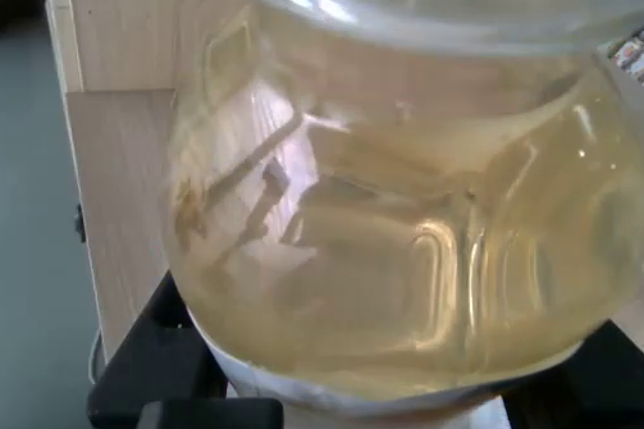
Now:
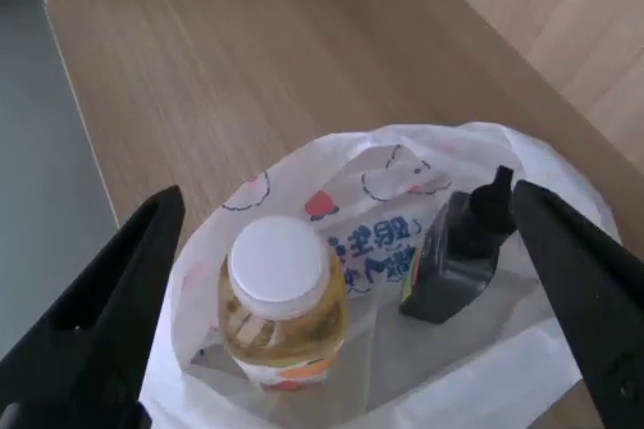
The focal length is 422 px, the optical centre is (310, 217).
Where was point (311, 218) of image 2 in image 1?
hidden
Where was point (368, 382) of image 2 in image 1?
out of view
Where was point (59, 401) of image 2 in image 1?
on the gripper
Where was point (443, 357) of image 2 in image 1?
out of view
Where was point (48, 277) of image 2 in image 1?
out of view
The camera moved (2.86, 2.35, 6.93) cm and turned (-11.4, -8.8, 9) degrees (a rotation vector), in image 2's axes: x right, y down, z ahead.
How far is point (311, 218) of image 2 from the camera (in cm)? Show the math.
In image 1: hidden, so can't triangulate
Depth by eye ≈ 34.3 cm
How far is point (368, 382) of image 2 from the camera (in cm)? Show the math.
In image 1: out of view, so can't triangulate
Depth by eye ≈ 31.1 cm
